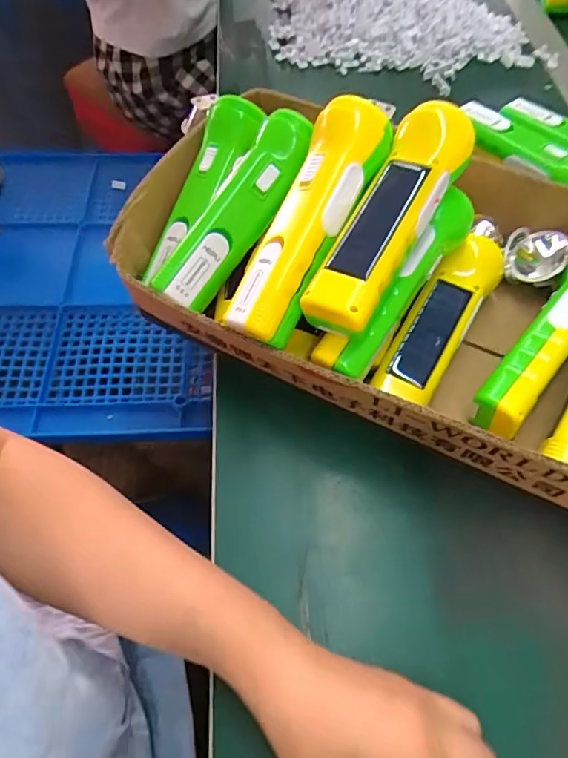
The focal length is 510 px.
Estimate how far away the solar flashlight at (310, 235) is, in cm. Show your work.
Endpoints: (369, 101), (254, 339)
Real span: about 16.8 cm
Span in pixels = sqrt((369 - 254)^2 + (339 - 101)^2) = 264 px
Depth = focal length * real span / span in pixels = 510 * 16.8 / 264 = 32.5 cm
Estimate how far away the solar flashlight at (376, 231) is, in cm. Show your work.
Endpoints: (456, 105), (321, 328)
Real span: about 16.5 cm
Span in pixels = sqrt((456 - 321)^2 + (328 - 105)^2) = 261 px
Depth = focal length * real span / span in pixels = 510 * 16.5 / 261 = 32.2 cm
